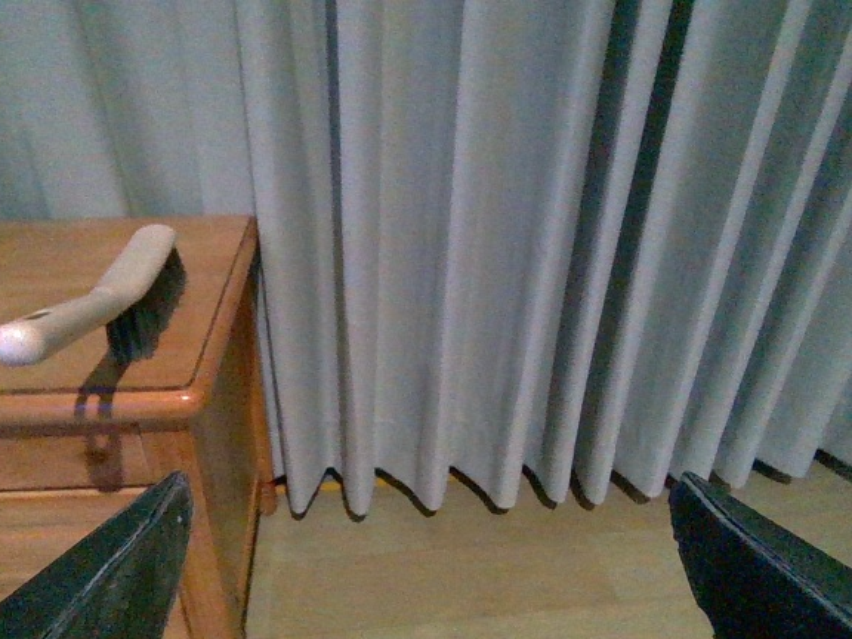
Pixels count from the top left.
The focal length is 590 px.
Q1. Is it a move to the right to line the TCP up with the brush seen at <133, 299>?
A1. no

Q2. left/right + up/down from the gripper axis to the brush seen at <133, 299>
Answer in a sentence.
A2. The alignment correction needed for the brush seen at <133, 299> in the end effector's frame is 186 mm left and 104 mm down.

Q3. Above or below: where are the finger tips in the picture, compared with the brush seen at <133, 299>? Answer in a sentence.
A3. The finger tips appear below the brush seen at <133, 299> in the picture.

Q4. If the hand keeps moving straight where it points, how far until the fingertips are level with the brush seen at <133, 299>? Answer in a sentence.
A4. Depth-wise, along the approach, the brush seen at <133, 299> lies in front of the fingers by 314 mm.

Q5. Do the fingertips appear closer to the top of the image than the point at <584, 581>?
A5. Yes.

